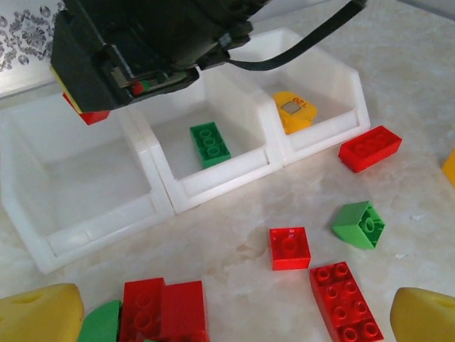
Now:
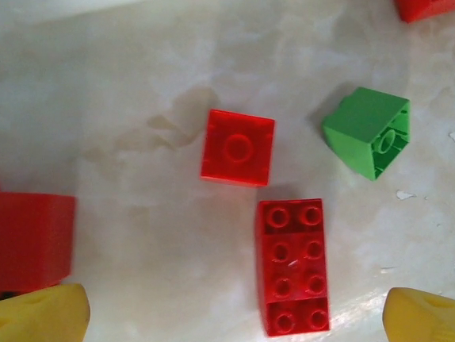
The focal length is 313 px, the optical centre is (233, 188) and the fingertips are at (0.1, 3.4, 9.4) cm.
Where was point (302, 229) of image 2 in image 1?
[340, 279]
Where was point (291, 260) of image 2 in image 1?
[340, 296]
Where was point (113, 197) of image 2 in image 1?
[226, 291]
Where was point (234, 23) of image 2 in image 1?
[268, 194]
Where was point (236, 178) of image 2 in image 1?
[293, 258]
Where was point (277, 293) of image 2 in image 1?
[338, 317]
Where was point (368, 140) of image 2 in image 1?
[356, 223]
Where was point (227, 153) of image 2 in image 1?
[284, 248]
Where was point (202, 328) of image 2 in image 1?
out of view
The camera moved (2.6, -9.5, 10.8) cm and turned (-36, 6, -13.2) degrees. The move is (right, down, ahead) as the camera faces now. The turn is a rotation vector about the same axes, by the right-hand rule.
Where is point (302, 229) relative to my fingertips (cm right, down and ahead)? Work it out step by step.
Match in image 1: (340, 279)
Lens distortion: small
With the camera's turn undone = (340, 279) rotated by (36, -6, 13.2) degrees = (304, 96)
Shift in y = 96 − 229 = -133 px
Pixels from centre = 96 − 188 = -92 px
Depth = (focal length × move down − pixels from centre × move ahead) / shift = (313 × (-9.5) − (-92) × 10.8) / (-133) = (-2973.5 − (-993.6)) / (-133) = -1979.9 / (-133) = 14.9 cm
Right of the camera = (x − centre x) × depth / focal length = (302 − 233) × 14.9 / 313 = 3.3 cm
Down from the camera = (y − centre y) × depth / focal length = (229 − 188) × 14.9 / 313 = 2.0 cm
From the fingertips = (right, down, depth) − fingertips = (3.3, 2.0, 14.9) − (0.1, 3.4, 9.4) = (3.2, -1.4, 5.5) cm
Between the fingers? no
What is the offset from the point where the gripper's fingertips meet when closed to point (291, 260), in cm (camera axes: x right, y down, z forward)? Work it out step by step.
Match in image 1: (340, 296)
Lens distortion: small
With the camera's turn undone = (340, 296) rotated by (36, -6, 13.2) degrees = (298, 111)
Shift in y = 111 − 260 = -149 px
Pixels from centre = 111 − 188 = -77 px
Depth = (focal length × move down − pixels from centre × move ahead) / shift = (313 × (-9.5) − (-77) × 10.8) / (-149) = (-2973.5 − (-831.6)) / (-149) = -2141.9 / (-149) = 14.4 cm
Right of the camera = (x − centre x) × depth / focal length = (291 − 233) × 14.4 / 313 = 2.7 cm
Down from the camera = (y − centre y) × depth / focal length = (260 − 188) × 14.4 / 313 = 3.3 cm
From the fingertips = (right, down, depth) − fingertips = (2.7, 3.3, 14.4) − (0.1, 3.4, 9.4) = (2.6, -0.1, 5.0) cm
Between the fingers? no
